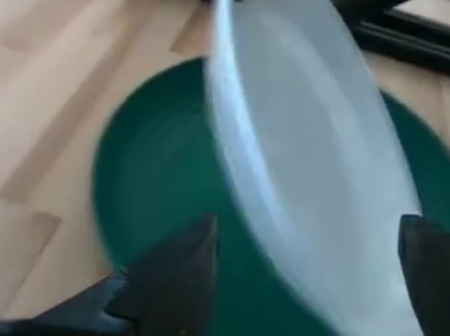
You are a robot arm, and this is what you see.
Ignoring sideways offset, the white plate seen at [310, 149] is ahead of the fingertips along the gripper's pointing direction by 4 in.
